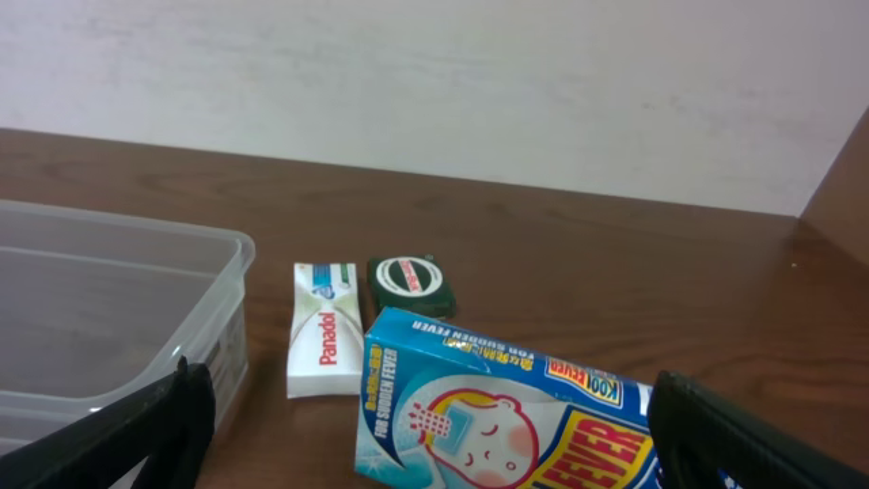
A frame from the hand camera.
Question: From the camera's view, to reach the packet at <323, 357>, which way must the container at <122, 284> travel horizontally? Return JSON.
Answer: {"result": "right"}

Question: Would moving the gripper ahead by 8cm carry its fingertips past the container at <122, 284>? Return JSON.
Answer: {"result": false}

